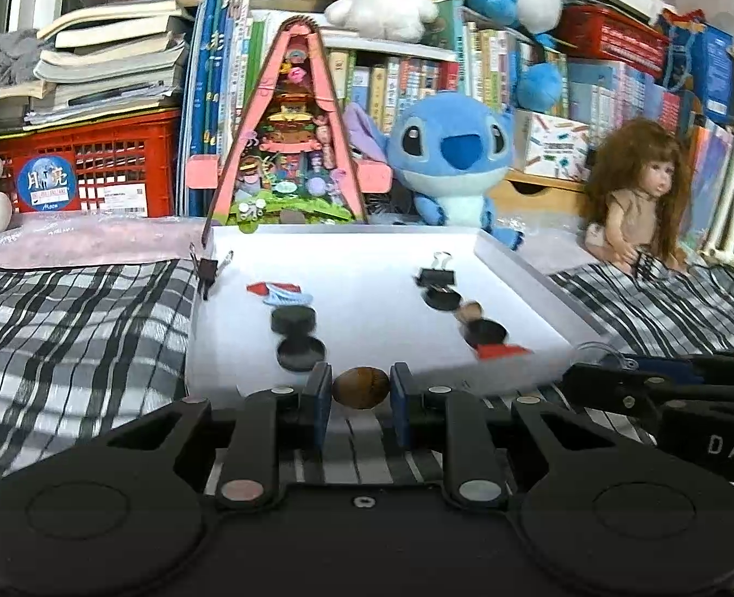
Of pixel (128, 333) and pixel (660, 18), nearest the camera position is pixel (128, 333).
Measured point to point, pixel (634, 98) and pixel (591, 3) are 7 inches apart.
For pixel (169, 193) versus pixel (634, 98), closer to the camera is pixel (169, 193).
The depth at pixel (591, 3) is 19 inches.
Measured point to point, pixel (169, 193) and pixel (158, 51) are 7 inches apart.
The distance between the camera and pixel (300, 149) comes out to 15 inches.
The estimated depth of pixel (158, 51) from the camera is 14 inches.
